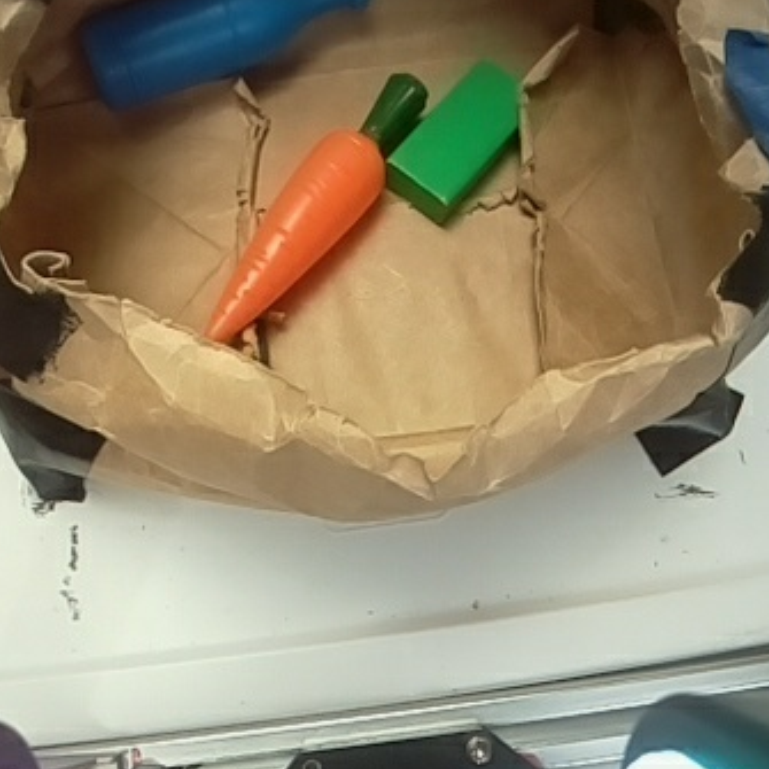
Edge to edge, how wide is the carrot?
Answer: approx. 1.1in
